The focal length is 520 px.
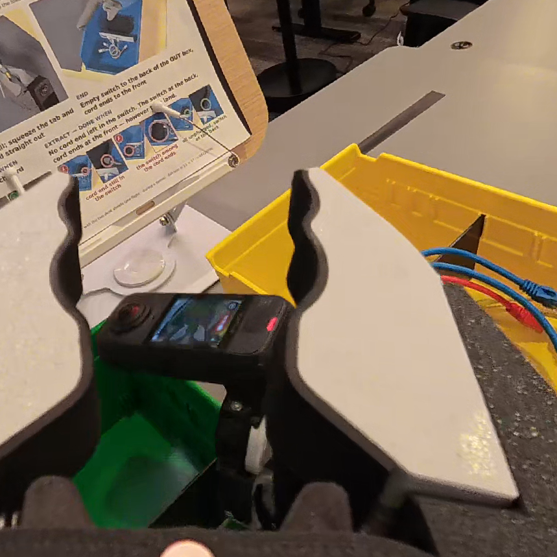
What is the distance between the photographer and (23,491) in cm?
6.6

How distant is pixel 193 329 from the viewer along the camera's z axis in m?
0.261

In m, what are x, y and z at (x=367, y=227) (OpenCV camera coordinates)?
(0.017, -0.012, 0.109)

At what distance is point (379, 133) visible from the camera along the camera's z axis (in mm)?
747

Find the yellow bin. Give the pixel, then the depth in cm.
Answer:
[515,234], 48.5 cm

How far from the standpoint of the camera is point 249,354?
23.8 cm

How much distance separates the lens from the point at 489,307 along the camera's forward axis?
520mm

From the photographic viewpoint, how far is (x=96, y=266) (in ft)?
1.997

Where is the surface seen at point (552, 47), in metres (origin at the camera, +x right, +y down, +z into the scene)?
(0.447, -0.397, 0.913)

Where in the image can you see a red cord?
(515, 312)

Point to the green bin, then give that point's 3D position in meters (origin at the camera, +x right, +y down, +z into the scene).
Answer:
(144,456), at (-0.117, 0.145, 0.451)

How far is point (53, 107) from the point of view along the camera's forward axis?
1.296 ft

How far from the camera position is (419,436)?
0.074 m
